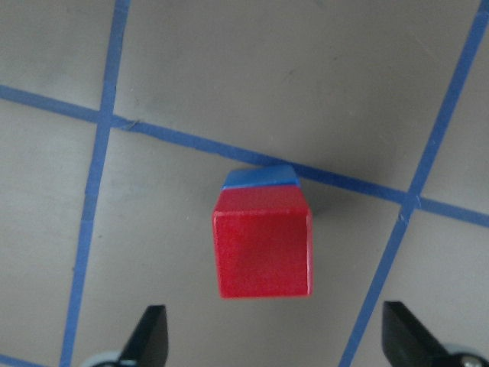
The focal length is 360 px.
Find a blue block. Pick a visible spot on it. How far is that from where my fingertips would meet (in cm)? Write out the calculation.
Where the fingertips would meet: pixel (272, 311), depth ≈ 16.0 cm
Blue block: pixel (276, 175), depth ≈ 23.4 cm
Forward = object depth - fingertip depth = 23.4 - 16.0 = 7.4 cm
Right of the fingertips ≈ 0.8 cm
Down from the fingertips ≈ -6.3 cm
Straight-line distance = sqrt(forward^2 + right^2 + down^2) = sqrt(7.4^2 + 0.8^2 + (-6.3)^2) = 9.8 cm
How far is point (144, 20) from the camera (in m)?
0.244
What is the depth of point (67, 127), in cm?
26.4
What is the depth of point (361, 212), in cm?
27.0
